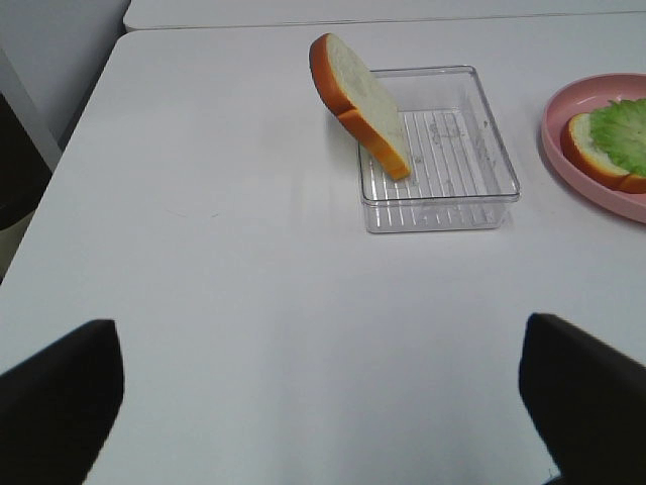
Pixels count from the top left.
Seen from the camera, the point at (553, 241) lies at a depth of 443 mm.
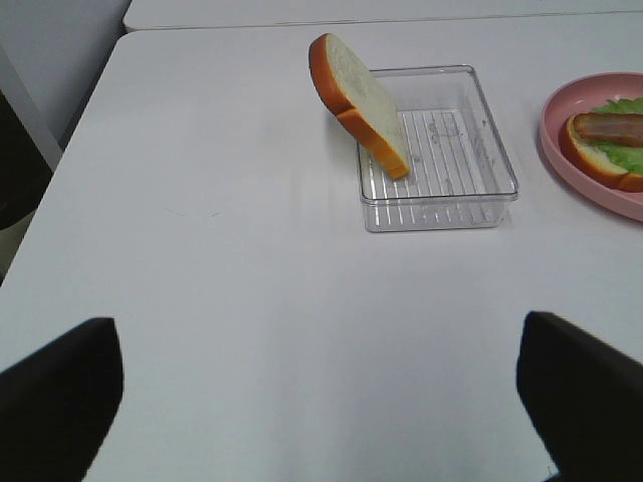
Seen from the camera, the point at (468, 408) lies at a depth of 348 mm.
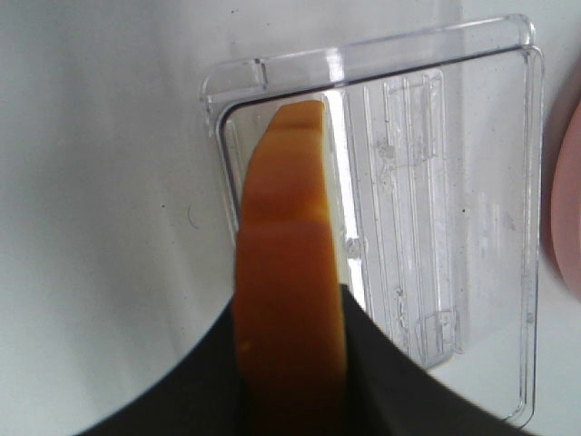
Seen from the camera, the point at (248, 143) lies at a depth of 194 mm.
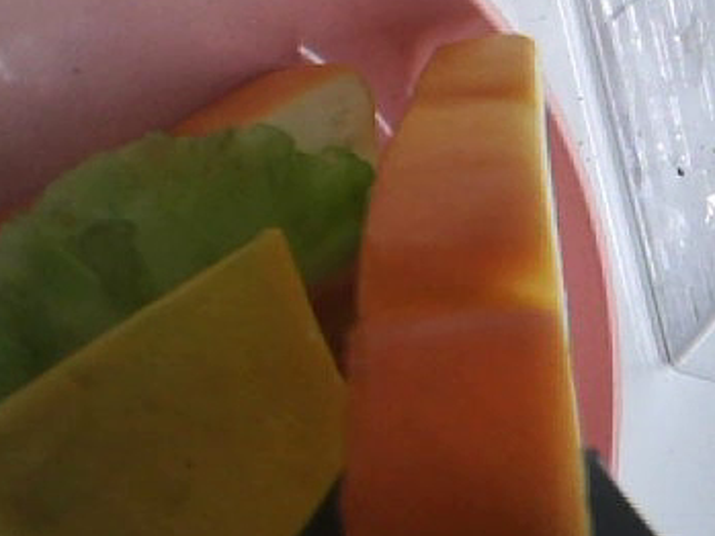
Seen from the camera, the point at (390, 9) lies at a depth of 194 mm.
